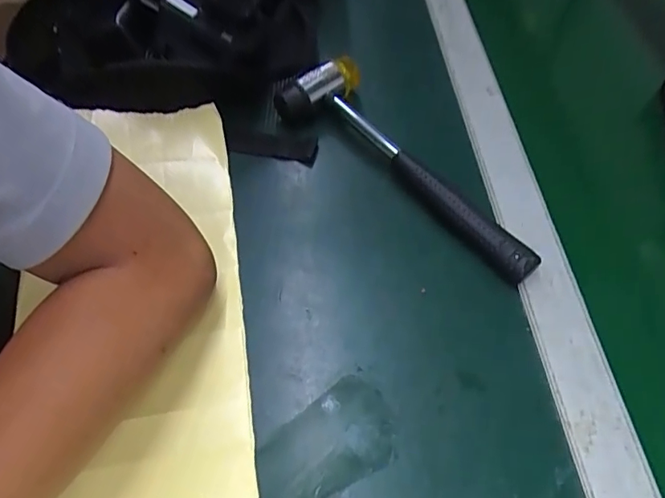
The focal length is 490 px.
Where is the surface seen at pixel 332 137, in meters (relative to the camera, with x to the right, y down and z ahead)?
(0.000, -0.099, 0.439)

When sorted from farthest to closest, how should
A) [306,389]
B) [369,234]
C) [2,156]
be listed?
[369,234] → [306,389] → [2,156]

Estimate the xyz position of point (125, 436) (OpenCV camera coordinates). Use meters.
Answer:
(-0.123, 0.111, 0.293)

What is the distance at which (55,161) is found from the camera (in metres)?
0.237

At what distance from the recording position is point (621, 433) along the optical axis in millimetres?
290

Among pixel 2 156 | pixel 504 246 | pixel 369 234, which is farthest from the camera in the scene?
pixel 369 234

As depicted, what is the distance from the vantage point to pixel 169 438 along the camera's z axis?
29.2 cm

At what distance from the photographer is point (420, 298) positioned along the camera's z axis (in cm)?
34.2

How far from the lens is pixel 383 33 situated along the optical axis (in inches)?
20.93

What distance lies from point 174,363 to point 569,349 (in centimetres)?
25.6

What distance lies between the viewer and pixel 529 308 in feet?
1.108

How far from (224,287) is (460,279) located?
6.54 inches

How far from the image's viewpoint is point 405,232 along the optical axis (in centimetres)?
37.2

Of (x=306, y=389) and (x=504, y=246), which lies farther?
(x=504, y=246)

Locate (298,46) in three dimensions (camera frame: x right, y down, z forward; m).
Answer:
(-0.031, -0.186, 0.453)

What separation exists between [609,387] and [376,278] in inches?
6.39

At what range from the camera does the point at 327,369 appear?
31.9 centimetres

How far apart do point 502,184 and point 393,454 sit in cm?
29.9

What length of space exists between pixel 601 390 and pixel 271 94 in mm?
340

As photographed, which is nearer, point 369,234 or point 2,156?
point 2,156

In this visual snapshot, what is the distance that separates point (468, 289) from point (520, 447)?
104mm

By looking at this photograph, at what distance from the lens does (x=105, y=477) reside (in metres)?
0.277
